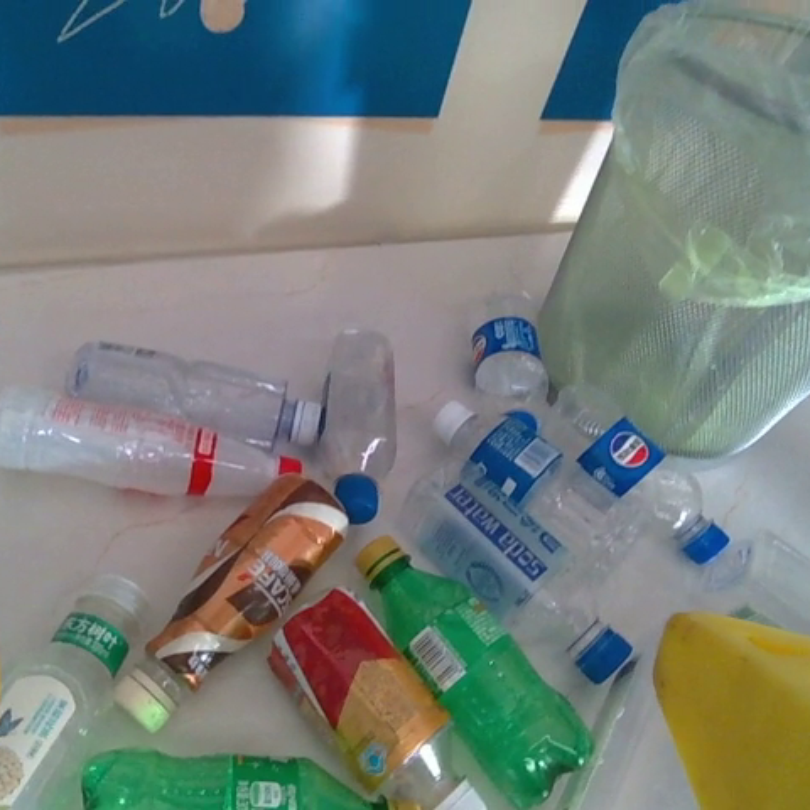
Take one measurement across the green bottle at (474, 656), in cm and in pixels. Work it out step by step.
Real size ≈ 5.1 cm
Endpoints: (434, 691), (504, 630)
Size in pixels = √((504 - 434)² + (691 - 630)²) = 93 px
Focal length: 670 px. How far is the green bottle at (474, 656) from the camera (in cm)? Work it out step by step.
Depth = focal length · real size / size in pixels = 670 · 5.1 / 93 = 36.7 cm
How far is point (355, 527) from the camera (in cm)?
46.5
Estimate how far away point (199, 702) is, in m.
0.37
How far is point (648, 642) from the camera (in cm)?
43.6
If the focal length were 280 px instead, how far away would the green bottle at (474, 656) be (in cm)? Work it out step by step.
Depth = focal length · real size / size in pixels = 280 · 5.1 / 93 = 15.4 cm
